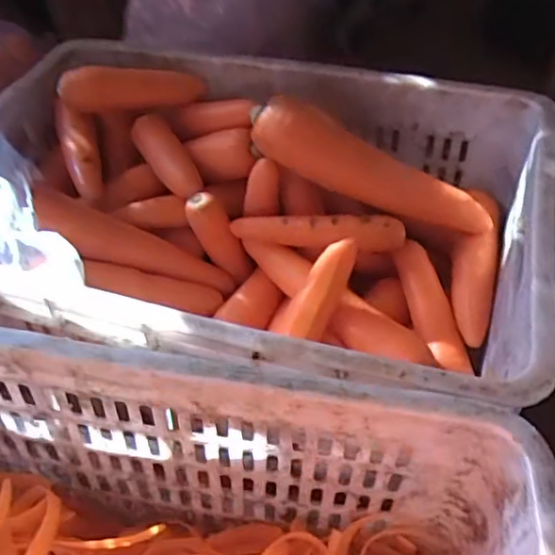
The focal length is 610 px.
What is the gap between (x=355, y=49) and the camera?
1291 mm

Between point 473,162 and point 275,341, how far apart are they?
371mm

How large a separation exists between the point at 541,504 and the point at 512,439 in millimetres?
36

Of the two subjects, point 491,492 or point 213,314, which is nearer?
point 491,492

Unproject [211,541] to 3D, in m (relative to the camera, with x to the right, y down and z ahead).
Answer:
(-0.051, 0.204, 0.465)

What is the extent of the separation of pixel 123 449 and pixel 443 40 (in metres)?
1.276

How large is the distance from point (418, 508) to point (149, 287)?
311mm

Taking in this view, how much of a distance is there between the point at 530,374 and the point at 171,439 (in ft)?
0.745

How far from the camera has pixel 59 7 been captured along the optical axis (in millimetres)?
1393

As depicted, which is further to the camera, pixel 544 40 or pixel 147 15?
pixel 544 40

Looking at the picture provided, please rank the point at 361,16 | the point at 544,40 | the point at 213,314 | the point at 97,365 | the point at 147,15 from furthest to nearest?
1. the point at 544,40
2. the point at 361,16
3. the point at 147,15
4. the point at 213,314
5. the point at 97,365

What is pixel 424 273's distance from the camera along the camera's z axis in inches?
22.95

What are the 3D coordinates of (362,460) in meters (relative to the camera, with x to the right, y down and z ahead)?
(0.053, 0.114, 0.375)

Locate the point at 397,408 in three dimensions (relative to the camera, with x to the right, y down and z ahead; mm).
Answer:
(66, 72, 333)

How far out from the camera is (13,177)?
0.501 m

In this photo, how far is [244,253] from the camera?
623 millimetres

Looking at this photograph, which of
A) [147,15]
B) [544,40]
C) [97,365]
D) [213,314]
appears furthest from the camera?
[544,40]

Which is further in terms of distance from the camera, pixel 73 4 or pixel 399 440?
pixel 73 4

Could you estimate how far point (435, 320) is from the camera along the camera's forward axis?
56.1 centimetres

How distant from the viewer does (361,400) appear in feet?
1.100

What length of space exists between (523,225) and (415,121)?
17.1cm

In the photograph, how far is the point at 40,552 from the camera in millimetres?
411

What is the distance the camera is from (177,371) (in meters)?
0.347
